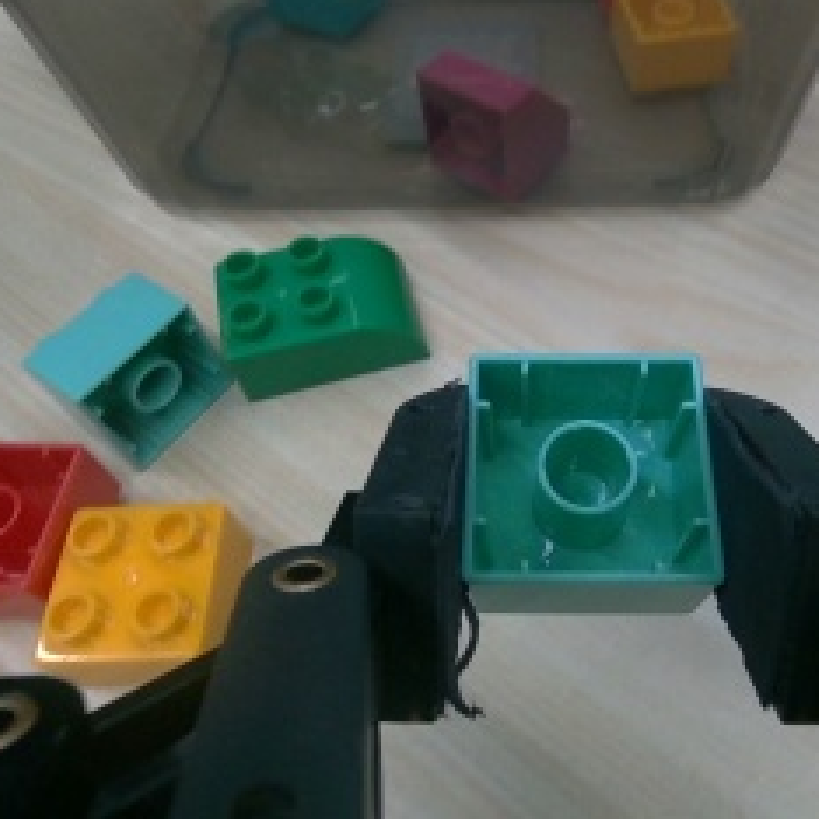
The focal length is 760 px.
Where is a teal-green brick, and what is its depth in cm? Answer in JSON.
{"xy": [316, 316], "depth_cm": 18.0}
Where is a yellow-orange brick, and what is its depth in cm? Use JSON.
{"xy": [152, 565], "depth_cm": 15.0}
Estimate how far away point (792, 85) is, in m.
0.190
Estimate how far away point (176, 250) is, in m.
0.223
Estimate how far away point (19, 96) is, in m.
0.267
